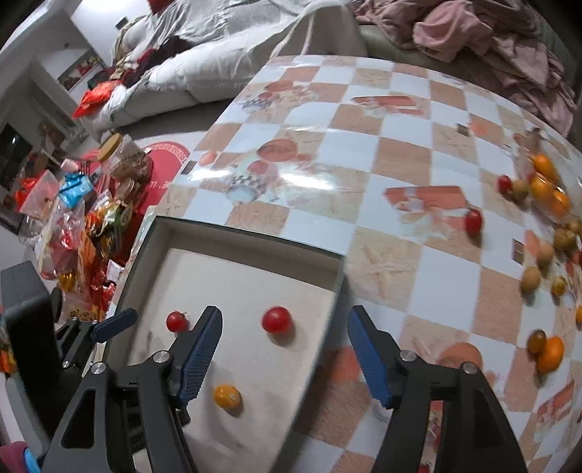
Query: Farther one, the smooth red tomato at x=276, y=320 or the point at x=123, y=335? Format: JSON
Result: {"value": "point at x=123, y=335"}
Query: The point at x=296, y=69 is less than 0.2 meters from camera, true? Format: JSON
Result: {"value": false}
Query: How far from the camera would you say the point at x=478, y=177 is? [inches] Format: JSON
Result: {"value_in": 7.8}
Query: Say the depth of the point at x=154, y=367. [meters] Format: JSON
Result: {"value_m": 0.062}
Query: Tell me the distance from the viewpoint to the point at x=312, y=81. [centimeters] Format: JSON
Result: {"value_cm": 33.7}
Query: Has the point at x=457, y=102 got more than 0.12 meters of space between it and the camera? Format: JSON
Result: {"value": true}
